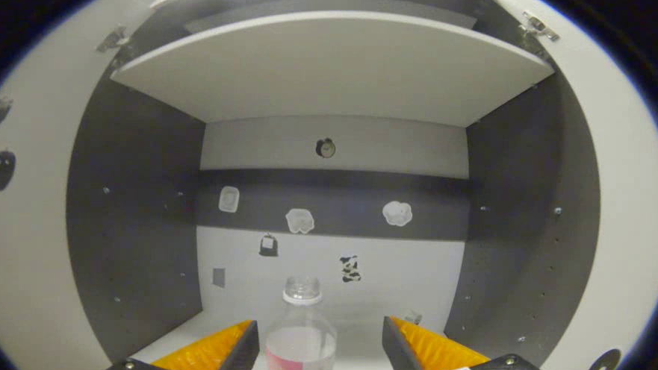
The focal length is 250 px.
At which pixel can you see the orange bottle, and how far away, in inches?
no orange bottle in this image
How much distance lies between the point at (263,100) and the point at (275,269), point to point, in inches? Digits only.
12.6
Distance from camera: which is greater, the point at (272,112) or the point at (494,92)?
point at (272,112)
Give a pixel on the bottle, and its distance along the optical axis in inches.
(301,356), 4.8 inches
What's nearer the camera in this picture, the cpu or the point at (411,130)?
can't see any cpu
